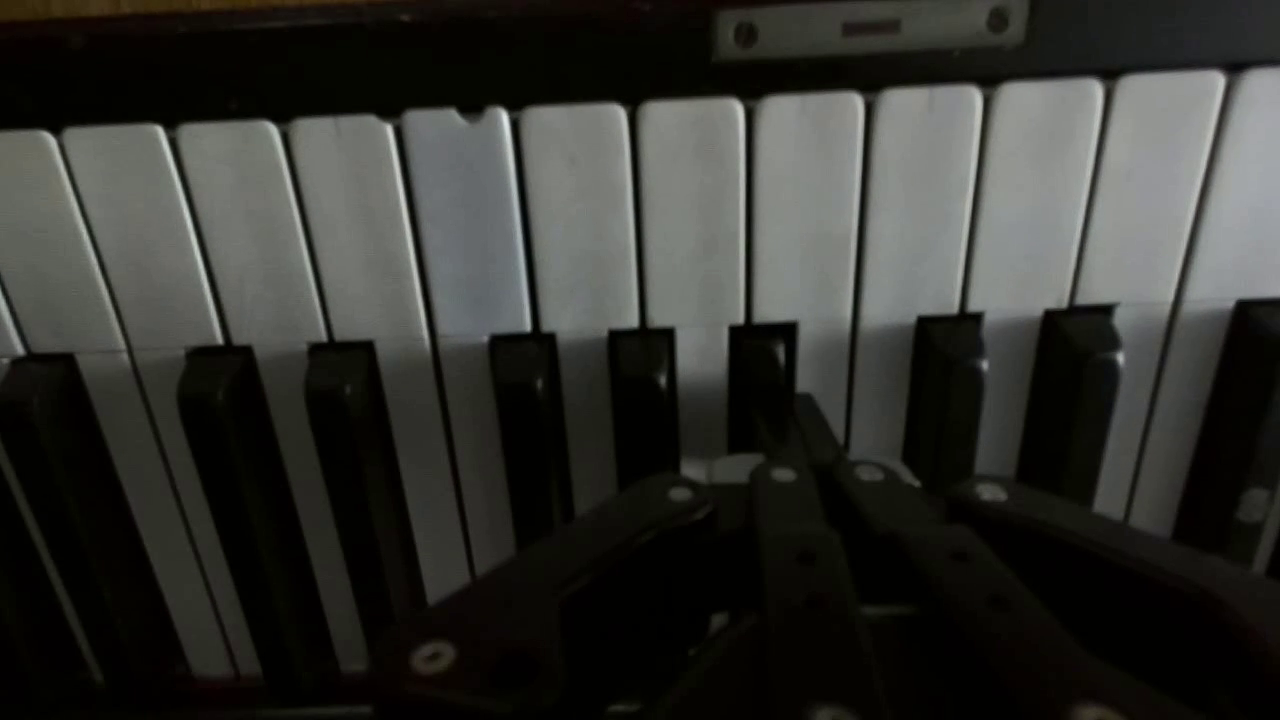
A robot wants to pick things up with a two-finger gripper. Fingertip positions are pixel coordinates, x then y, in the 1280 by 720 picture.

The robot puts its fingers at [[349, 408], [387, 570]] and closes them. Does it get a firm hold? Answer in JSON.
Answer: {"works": false, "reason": "too_narrow"}

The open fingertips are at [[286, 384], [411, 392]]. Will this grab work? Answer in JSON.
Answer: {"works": true}

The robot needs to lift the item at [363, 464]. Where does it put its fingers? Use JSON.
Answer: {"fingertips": [[334, 328], [397, 630]]}

